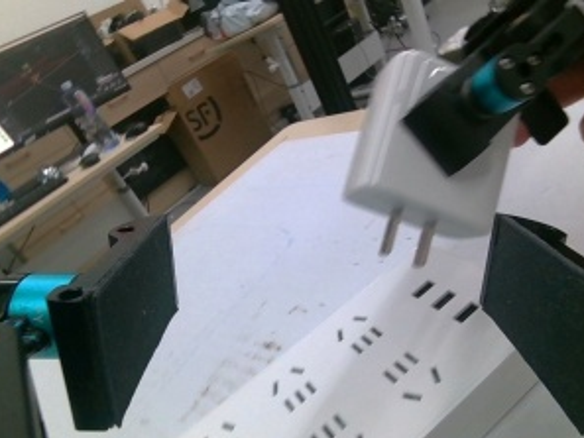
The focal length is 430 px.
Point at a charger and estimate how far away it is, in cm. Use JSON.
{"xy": [400, 183], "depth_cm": 12.9}
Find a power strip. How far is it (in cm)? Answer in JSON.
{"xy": [388, 391], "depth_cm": 18.2}
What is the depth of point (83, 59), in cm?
162.1
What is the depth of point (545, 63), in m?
0.117
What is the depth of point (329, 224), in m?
0.376
